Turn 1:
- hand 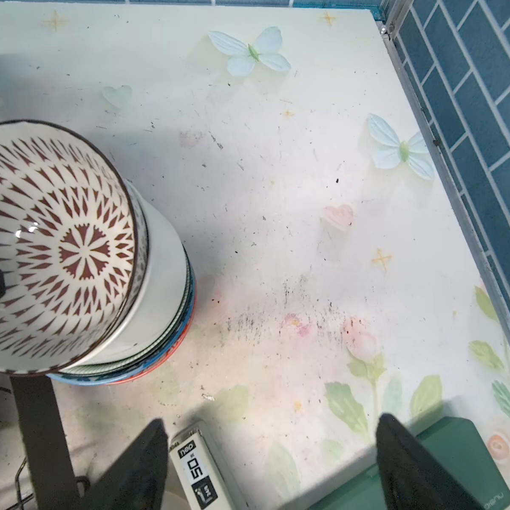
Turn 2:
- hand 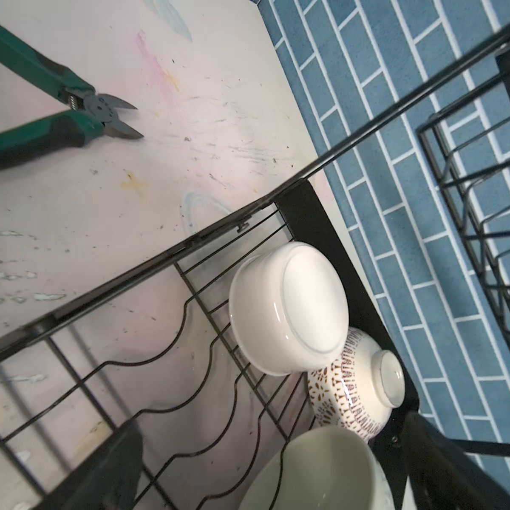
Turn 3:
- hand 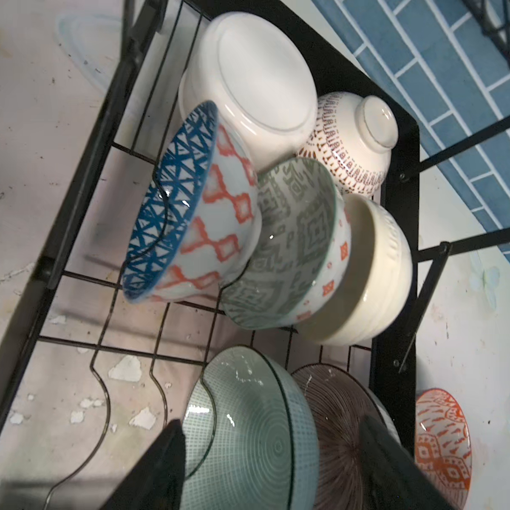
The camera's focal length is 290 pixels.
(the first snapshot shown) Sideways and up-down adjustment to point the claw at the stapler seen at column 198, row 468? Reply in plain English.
Shift it 2.0 inches to the left and 5.1 inches down.
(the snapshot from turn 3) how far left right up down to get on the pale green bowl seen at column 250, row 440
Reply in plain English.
0.4 inches to the left and 3.9 inches down, roughly.
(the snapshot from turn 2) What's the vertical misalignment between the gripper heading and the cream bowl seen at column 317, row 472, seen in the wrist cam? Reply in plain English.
About 5.4 inches down.
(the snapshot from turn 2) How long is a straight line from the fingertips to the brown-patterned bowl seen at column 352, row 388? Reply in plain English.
Looks like 7.5 inches.
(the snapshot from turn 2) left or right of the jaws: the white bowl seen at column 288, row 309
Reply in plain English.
It's right for the white bowl seen at column 288, row 309.
